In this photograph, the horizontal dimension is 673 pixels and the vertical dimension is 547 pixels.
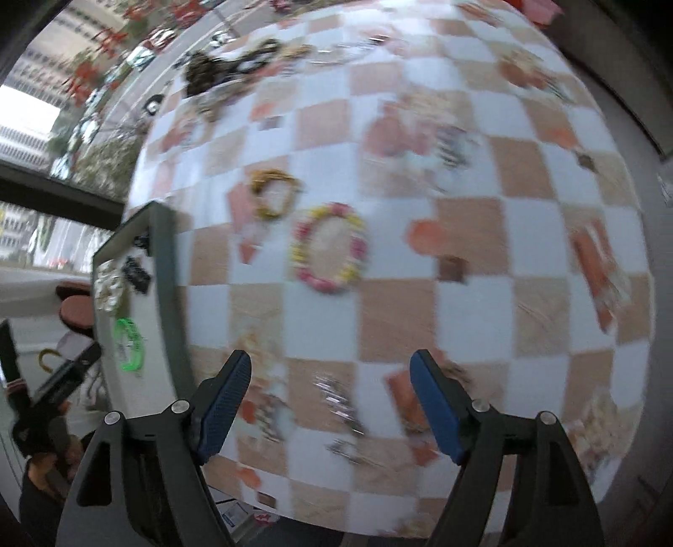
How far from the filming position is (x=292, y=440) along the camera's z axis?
214 mm

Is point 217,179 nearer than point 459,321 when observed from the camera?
No

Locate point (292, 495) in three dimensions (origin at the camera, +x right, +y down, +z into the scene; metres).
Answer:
(-0.039, 0.221, 0.207)

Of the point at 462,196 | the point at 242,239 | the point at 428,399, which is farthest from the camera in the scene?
the point at 242,239

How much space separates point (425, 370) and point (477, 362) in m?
0.112

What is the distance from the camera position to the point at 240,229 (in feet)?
0.823

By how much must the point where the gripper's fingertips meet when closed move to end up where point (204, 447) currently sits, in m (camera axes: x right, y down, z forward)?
(-0.038, 0.011, -0.070)

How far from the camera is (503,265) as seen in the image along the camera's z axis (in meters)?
0.173

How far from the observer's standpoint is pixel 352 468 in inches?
7.62

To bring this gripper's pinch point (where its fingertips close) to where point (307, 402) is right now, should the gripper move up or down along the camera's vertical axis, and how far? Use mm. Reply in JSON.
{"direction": "down", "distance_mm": 66}

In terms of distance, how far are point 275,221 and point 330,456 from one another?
22.7 cm

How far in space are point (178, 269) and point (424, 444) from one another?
1.053 feet

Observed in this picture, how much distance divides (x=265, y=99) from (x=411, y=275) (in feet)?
0.941

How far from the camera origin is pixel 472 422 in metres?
0.064

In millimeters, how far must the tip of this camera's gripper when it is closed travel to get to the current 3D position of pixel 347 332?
80

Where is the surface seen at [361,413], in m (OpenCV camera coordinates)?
(0.027, 0.106, 0.198)

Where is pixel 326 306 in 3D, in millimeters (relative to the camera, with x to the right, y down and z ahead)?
(-3, 16, 216)

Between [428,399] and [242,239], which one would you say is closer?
[428,399]

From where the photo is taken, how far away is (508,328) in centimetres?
16.7

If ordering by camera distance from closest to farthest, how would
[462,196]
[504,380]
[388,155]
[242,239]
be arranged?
[504,380], [462,196], [388,155], [242,239]

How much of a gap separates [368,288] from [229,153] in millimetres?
235

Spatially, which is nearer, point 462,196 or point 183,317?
point 462,196

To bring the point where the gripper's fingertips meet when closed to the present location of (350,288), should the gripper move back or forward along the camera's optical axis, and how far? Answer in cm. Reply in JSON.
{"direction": "forward", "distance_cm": 8.1}

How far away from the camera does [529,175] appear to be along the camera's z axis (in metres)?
0.166

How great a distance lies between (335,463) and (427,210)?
23.8cm

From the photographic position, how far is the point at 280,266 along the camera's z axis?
23.3 cm

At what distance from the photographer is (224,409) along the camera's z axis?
0.080 metres
